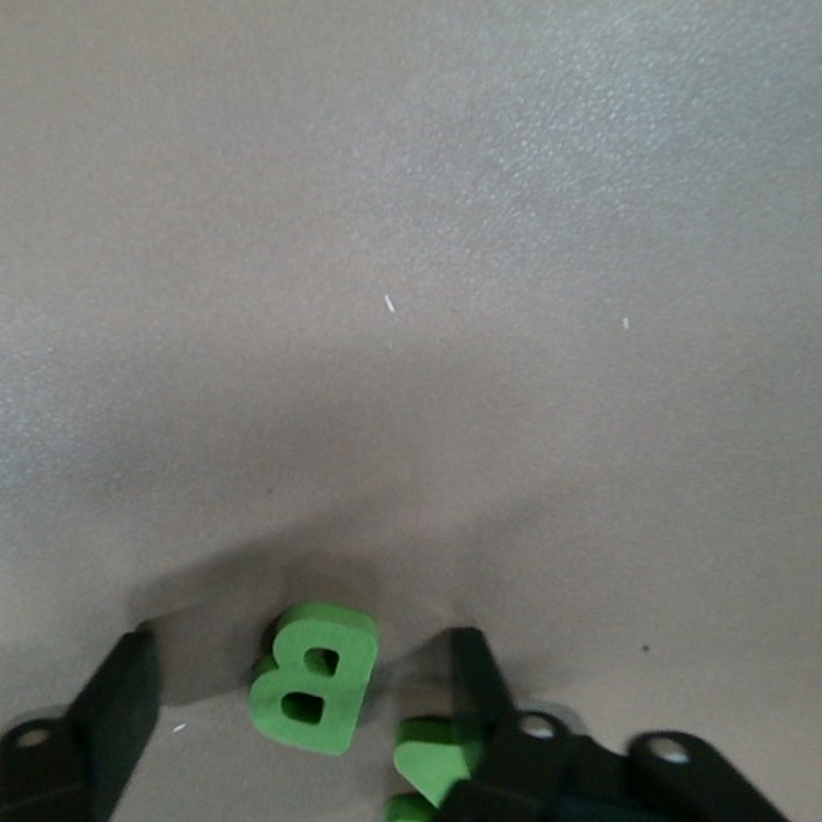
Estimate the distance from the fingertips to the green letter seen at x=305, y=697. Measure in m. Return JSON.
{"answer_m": 0.011}
